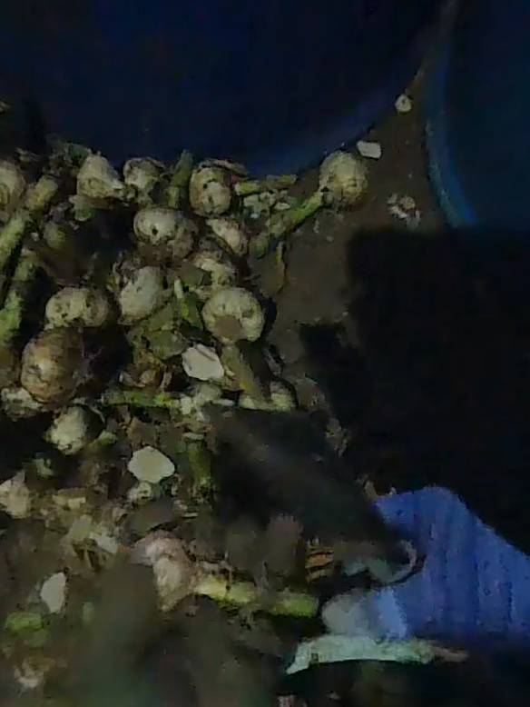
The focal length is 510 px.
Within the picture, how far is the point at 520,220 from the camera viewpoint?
0.52m

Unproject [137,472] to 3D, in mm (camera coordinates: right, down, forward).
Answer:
(-127, 118, 513)

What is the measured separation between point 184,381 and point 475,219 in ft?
1.15

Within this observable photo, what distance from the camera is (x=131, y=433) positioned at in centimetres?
51.6

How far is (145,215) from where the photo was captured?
435 millimetres

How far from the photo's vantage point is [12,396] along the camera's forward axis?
40.1 cm

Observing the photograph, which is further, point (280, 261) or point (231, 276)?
point (280, 261)

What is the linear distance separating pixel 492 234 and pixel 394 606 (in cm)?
42.3

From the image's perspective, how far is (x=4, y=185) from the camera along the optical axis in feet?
1.31

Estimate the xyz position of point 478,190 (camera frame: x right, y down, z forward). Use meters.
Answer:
(0.226, -0.172, 0.543)

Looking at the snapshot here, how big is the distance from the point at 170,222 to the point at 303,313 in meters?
0.17

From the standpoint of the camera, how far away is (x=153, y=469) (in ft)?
1.69

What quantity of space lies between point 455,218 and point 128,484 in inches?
17.43

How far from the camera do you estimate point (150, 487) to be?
0.51 m

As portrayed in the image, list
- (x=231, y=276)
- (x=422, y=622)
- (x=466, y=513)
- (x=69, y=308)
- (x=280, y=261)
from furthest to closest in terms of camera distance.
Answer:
(x=280, y=261) → (x=231, y=276) → (x=69, y=308) → (x=466, y=513) → (x=422, y=622)

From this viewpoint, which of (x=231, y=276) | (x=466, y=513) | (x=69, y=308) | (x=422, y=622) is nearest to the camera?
(x=422, y=622)

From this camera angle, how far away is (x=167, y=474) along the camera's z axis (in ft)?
1.69

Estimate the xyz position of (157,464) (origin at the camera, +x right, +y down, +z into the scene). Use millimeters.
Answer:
(-108, 111, 515)

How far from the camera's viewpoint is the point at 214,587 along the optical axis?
0.27 metres

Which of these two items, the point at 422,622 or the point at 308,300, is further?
the point at 308,300

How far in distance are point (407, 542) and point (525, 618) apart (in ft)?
0.20

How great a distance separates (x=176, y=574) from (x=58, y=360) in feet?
0.63

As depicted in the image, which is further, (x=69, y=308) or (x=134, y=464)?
(x=134, y=464)
